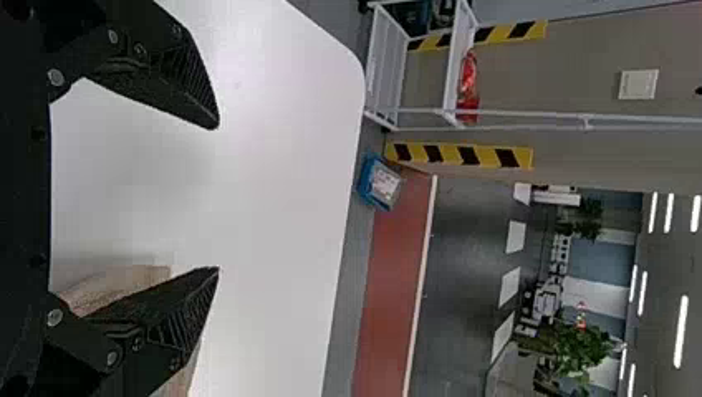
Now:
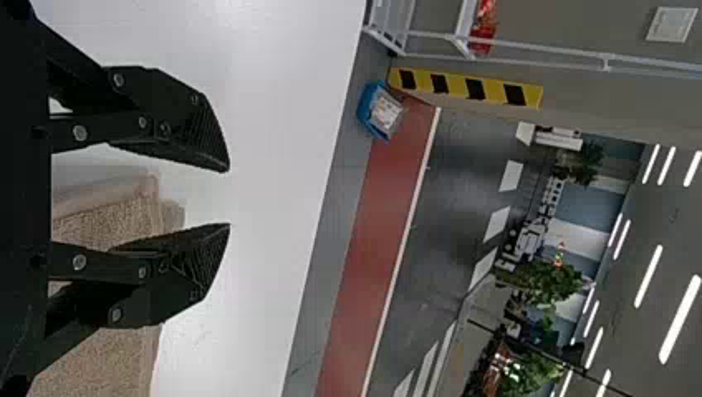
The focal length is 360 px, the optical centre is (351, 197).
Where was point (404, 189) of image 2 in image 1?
[411, 258]
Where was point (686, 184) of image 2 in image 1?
[693, 230]
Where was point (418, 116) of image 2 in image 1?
[416, 185]
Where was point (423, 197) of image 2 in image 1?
[430, 265]
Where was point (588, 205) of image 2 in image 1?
[600, 260]
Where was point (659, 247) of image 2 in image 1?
[684, 298]
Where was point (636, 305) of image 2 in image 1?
[676, 365]
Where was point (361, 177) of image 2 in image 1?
[367, 250]
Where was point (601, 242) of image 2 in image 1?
[622, 297]
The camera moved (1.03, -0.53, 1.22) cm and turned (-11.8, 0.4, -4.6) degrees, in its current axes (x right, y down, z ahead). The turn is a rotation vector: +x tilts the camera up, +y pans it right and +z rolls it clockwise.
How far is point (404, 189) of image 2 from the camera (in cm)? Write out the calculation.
Same point in image 1: (411, 258)
Lens distortion: small
With the camera's turn undone = (411, 258) rotated by (11.8, -0.4, 4.6) degrees = (406, 188)
Parallax in x = 406 − 404 = 2 px, too small to triangulate
Estimated depth ≈ 276.2 cm
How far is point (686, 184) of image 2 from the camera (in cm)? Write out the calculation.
Same point in image 1: (693, 230)
Lens distortion: small
With the camera's turn undone = (693, 230) rotated by (11.8, -0.4, 4.6) degrees = (686, 183)
Parallax in y = 183 − 184 = -1 px, too small to triangulate
Estimated depth ≈ 628.0 cm
